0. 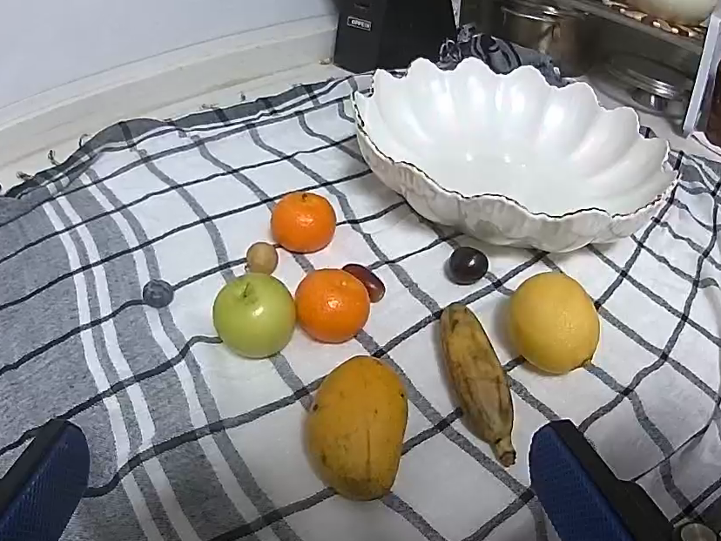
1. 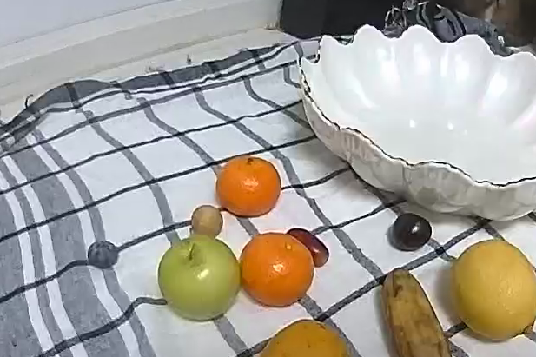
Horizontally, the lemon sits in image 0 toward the right.
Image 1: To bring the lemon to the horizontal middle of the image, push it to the left.
